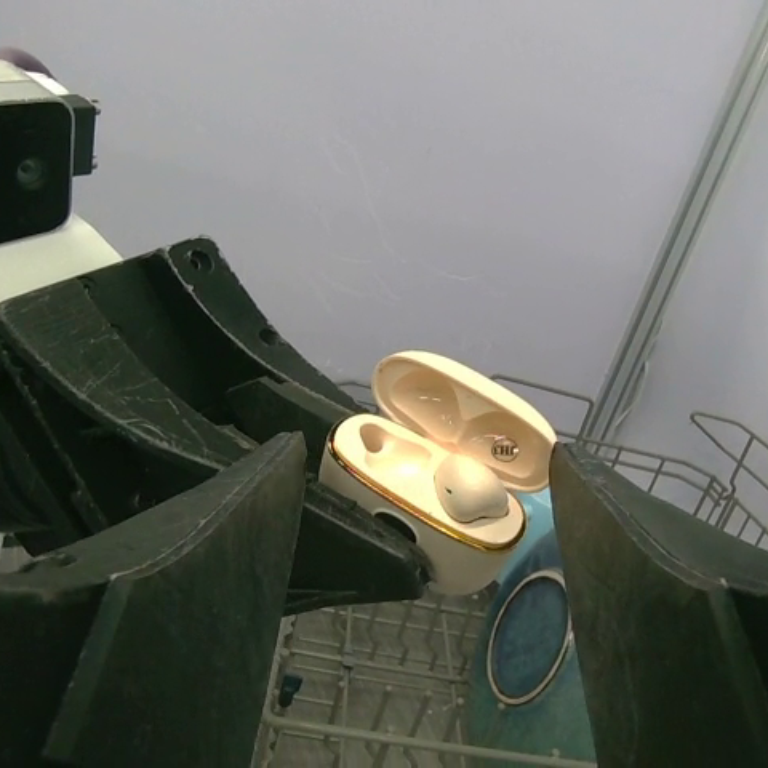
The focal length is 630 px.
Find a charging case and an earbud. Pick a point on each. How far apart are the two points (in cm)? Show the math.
Charging case: pixel (442, 408), depth ≈ 16.1 cm
Earbud: pixel (471, 492), depth ≈ 14.6 cm
Offset in the image plane ≈ 2.0 cm
Depth offset = 16.1 - 14.6 = 1.5 cm
Total distance = √(offset in the image plane² + depth offset²) = √(2.0² + 1.5²) = 2.5 cm
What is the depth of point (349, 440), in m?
0.154
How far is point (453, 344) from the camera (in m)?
0.752
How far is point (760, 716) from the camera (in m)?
0.059
